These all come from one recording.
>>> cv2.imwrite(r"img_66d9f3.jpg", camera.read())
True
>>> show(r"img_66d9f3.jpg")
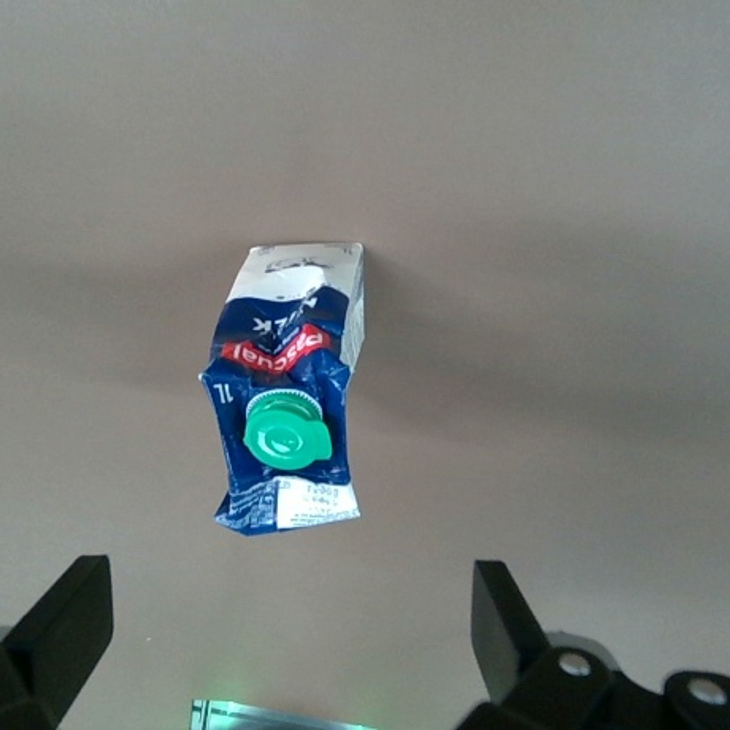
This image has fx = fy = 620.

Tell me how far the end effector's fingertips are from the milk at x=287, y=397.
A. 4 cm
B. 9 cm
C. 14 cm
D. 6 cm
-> B
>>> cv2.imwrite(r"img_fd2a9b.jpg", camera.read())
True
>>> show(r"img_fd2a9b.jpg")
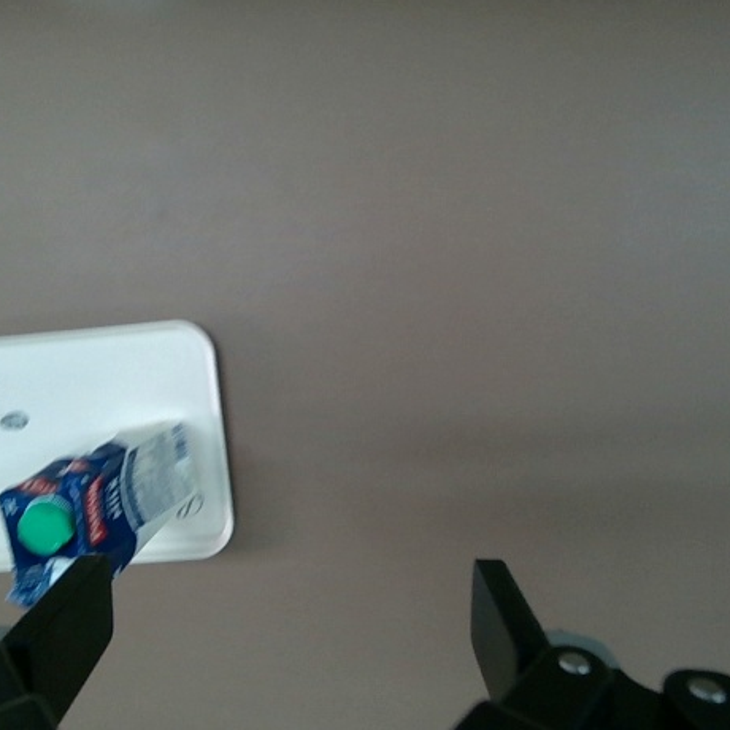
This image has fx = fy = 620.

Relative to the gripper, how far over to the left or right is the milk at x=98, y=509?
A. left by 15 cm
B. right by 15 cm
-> A
